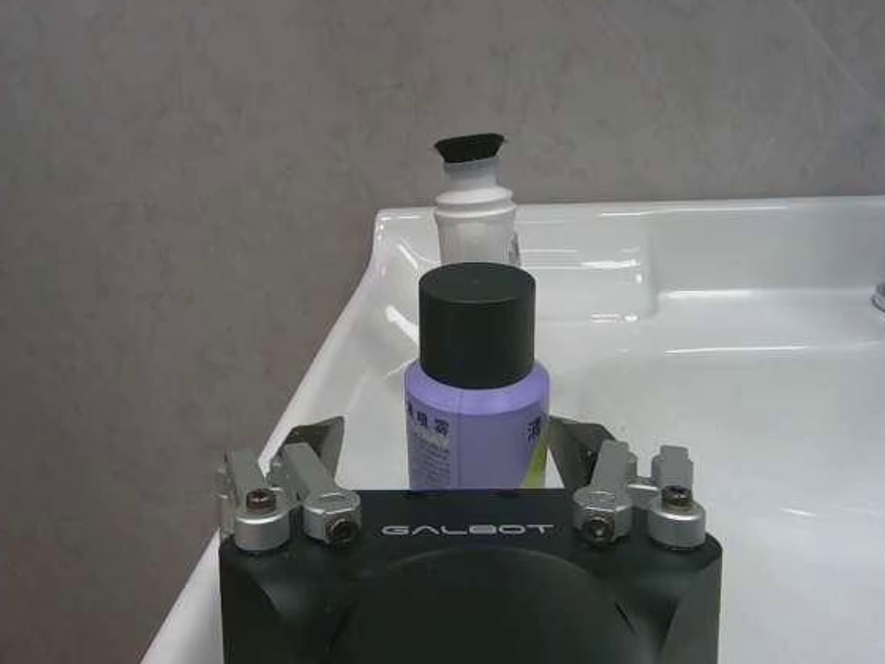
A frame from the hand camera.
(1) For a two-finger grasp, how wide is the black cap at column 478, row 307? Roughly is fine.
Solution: Around 3 centimetres.
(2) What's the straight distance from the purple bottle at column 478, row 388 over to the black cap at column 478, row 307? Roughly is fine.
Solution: Around 2 centimetres.
